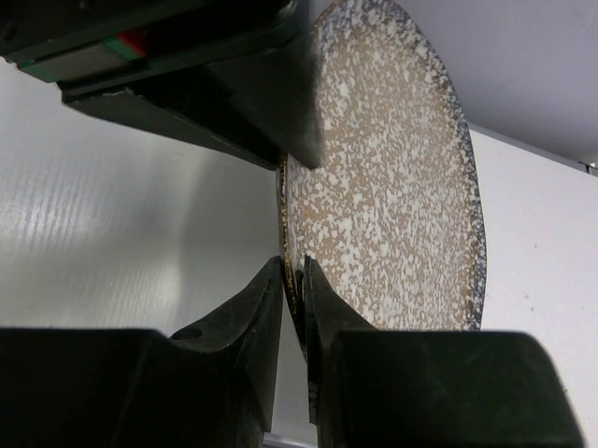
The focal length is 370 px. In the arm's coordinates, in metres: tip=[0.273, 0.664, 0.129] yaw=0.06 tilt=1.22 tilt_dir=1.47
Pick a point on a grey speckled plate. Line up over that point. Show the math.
Grey speckled plate: at (387, 215)
Spot straight below the gripper: (293, 268)
Gap right in the picture ≈ 0.070 m
Gap up in the picture ≈ 0.042 m
Picture right, in the arm's axes = (cos(yaw), sin(yaw)) = (cos(0.06), sin(0.06)) = (0.998, 0.060)
Picture up, in the arm's axes = (-sin(yaw), cos(yaw)) = (-0.060, 0.998)
Move = gap right × picture right + gap up × picture up = 0.070 × (0.998, 0.060) + 0.042 × (-0.060, 0.998) = (0.067, 0.046) m
Target = tip + move = (0.273, 0.664) + (0.067, 0.046) = (0.340, 0.710) m
Distance to move = √(0.067² + 0.046²) = 0.081 m
Lined up before moving (within 0.02 m)? 0.081 ≥ 0.02, so no
